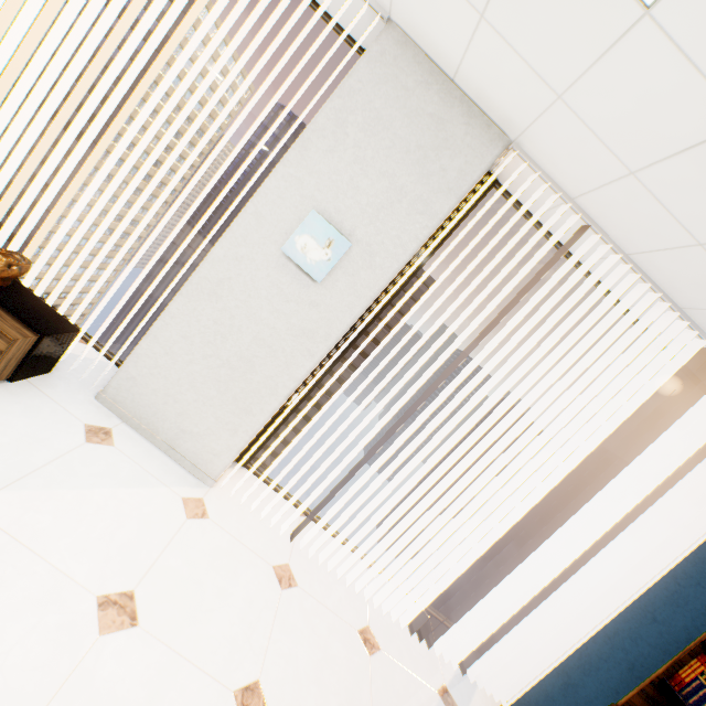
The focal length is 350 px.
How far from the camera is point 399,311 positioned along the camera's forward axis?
58.7 meters

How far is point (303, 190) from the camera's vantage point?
218 cm

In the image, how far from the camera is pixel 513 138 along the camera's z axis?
82.3 inches

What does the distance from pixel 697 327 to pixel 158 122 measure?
272 feet

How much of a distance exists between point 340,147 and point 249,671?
2867 millimetres

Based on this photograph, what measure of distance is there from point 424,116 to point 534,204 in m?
1.01

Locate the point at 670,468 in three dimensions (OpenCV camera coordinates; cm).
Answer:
(271, 99, 302)

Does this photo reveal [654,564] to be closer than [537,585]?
Yes

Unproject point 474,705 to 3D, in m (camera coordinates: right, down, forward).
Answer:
(0.92, 2.65, 2.66)

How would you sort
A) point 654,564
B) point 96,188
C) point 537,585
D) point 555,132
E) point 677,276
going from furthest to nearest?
point 96,188 > point 537,585 > point 654,564 > point 677,276 > point 555,132

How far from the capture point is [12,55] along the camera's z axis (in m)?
54.8

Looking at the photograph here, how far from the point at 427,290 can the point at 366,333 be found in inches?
481

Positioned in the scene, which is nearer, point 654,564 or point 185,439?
point 185,439

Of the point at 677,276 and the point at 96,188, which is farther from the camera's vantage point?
the point at 96,188

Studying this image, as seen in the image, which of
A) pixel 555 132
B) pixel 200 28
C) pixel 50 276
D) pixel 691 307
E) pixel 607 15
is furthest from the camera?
pixel 50 276

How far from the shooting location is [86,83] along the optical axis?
55312 mm

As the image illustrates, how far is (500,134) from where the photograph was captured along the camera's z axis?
212 cm

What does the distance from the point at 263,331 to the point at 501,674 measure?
3589 millimetres

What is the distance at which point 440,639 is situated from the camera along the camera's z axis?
301 cm

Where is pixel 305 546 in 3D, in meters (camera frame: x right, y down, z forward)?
(-0.37, 1.50, 2.73)

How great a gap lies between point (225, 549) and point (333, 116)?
2.72 metres

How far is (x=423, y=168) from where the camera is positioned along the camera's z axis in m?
2.15

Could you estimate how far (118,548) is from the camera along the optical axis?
5.74 feet
